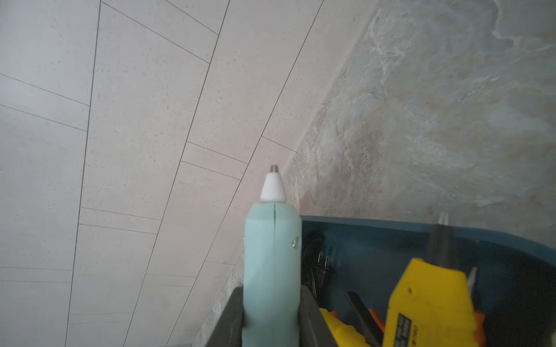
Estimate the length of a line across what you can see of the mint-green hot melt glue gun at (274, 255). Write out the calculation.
Physical size ≈ 2.2 cm
Edge pixels: (243, 255), (300, 256)
Size in the image = sqrt((300 - 243)^2 + (256 - 255)^2) = 57 px
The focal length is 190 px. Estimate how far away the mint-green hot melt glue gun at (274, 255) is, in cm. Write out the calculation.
Depth = focal length * physical size / size in the image = 190 * 2.2 / 57 = 7.3 cm
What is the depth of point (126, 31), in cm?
24.3
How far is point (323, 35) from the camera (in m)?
0.31
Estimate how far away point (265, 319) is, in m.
0.07
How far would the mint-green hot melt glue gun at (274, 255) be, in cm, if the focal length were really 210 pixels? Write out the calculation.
Depth = focal length * physical size / size in the image = 210 * 2.2 / 57 = 8.1 cm
